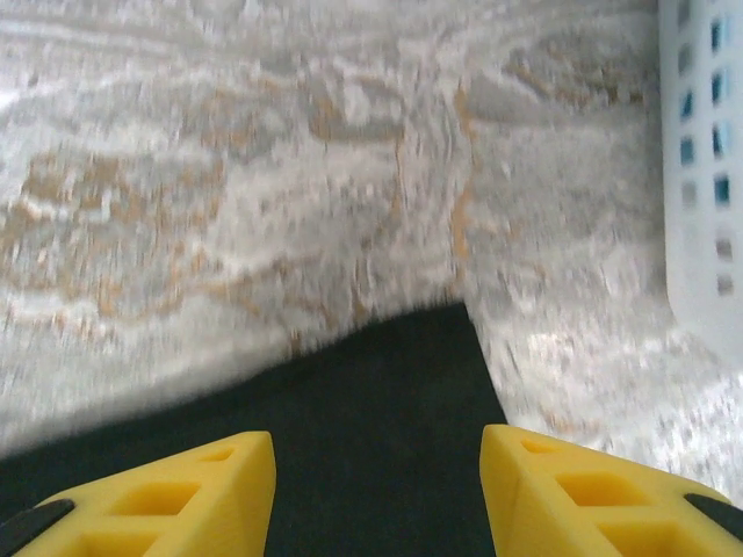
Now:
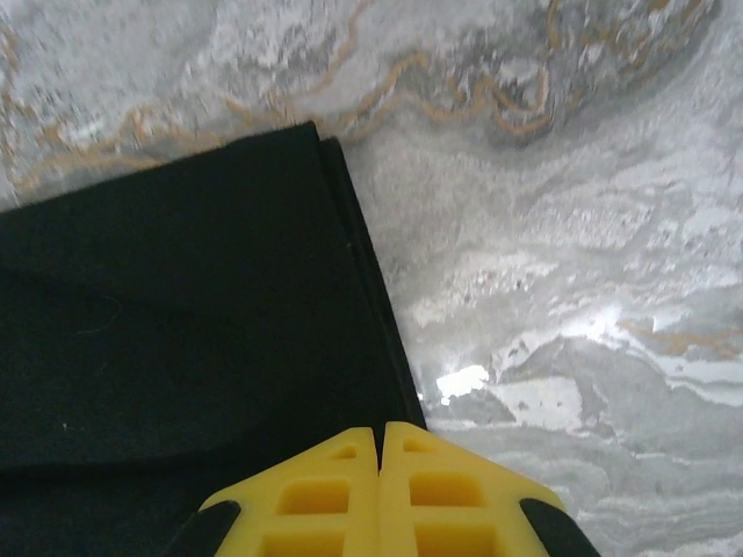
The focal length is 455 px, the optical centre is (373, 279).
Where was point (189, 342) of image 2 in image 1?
out of view
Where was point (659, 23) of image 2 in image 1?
out of view
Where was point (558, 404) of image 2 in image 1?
out of view
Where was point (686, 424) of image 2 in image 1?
out of view
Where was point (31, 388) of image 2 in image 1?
out of view
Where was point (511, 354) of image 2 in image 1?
out of view
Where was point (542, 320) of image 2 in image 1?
out of view
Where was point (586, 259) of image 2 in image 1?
out of view
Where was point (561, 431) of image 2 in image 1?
out of view
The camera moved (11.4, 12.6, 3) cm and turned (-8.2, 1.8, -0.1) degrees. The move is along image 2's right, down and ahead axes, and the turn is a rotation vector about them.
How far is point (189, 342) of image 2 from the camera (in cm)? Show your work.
Match in image 1: out of view, so can't triangulate
Estimated depth ≈ 13.2 cm
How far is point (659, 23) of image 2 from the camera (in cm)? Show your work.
Match in image 1: out of view, so can't triangulate
Estimated depth ≈ 13.0 cm
